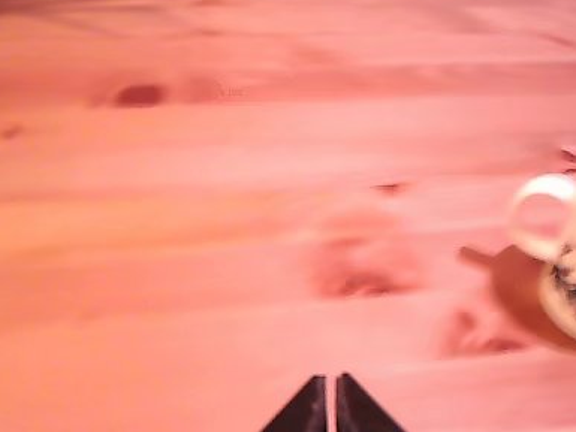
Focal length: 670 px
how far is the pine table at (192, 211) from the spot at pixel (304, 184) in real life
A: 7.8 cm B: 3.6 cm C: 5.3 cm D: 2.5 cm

A

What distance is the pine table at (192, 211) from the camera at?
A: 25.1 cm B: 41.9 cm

B

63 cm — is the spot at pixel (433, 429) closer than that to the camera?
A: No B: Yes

B

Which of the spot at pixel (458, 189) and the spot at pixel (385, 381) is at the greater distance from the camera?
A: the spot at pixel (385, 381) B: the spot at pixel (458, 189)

B

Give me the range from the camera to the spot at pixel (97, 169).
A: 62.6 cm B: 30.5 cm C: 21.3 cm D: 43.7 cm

D

